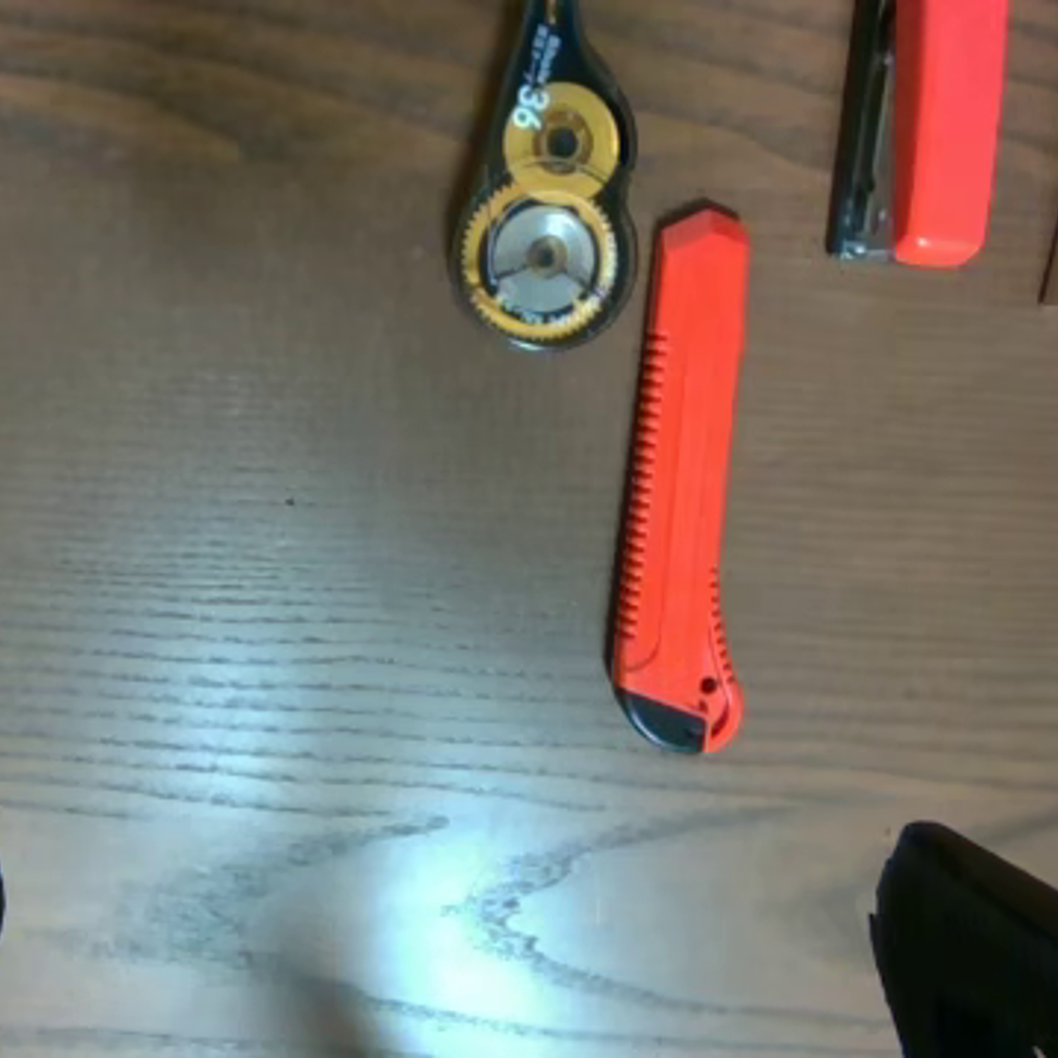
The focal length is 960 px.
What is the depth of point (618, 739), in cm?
28.6
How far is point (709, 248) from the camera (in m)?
0.248
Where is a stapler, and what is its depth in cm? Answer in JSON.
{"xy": [918, 130], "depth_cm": 21.8}
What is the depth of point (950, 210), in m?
0.220
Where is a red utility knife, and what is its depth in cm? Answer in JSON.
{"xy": [671, 665], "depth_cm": 26.5}
